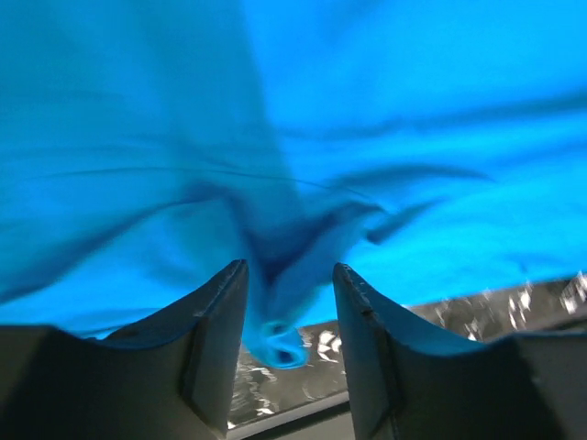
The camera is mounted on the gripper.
As for point <258, 214> and point <371, 411>, the farther away is point <258, 214>.
Point <41, 202> appears at a camera distance of 146mm.
The vector from point <211, 62> to point <41, 202> has a length of 90mm.
Looking at point <567, 211> and point <211, 62>, the one further back is point <567, 211>.
Compared with point <289, 35>, point <567, 68> is farther from the lens by 43mm.
In the real scene, point <371, 411> and point <567, 68> are separated by 200mm, point to point.
